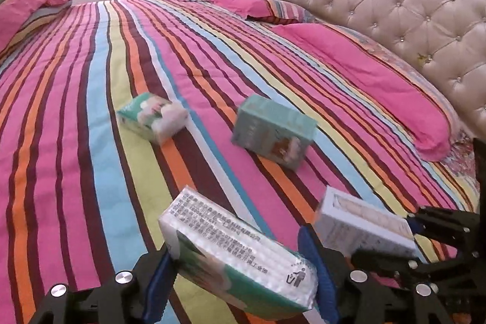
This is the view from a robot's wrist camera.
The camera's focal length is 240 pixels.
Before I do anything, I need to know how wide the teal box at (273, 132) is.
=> About 82 mm, judging by the image.
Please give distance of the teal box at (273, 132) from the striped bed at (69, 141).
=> 229 mm
